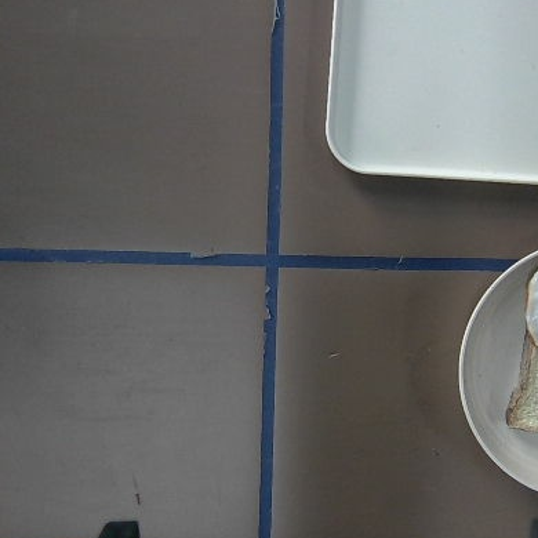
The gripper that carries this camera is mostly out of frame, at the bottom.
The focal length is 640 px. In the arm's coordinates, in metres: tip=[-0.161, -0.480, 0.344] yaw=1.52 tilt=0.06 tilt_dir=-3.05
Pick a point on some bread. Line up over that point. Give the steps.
Bread: at (534, 404)
Going straight down, the gripper lands at: (299, 357)
Offset right in the image ≈ 0.181 m
Offset up in the image ≈ -0.036 m
Image right, in the arm's axes = (cos(yaw), sin(yaw)) = (cos(1.52), sin(1.52)) = (0.051, 0.999)
Image up, in the arm's axes = (-sin(yaw), cos(yaw)) = (-0.999, 0.051)
Move = offset right × image right + offset up × image up = 0.181 × (0.051, 0.999) + (-0.036) × (-0.999, 0.051) = (0.045, 0.179) m
New position = tip + move = (-0.161, -0.480) + (0.045, 0.179) = (-0.116, -0.301) m
Distance to move = √(0.045² + 0.179²) = 0.185 m
Lined up to begin with (within 0.02 m)? 0.185 ≥ 0.02, so no
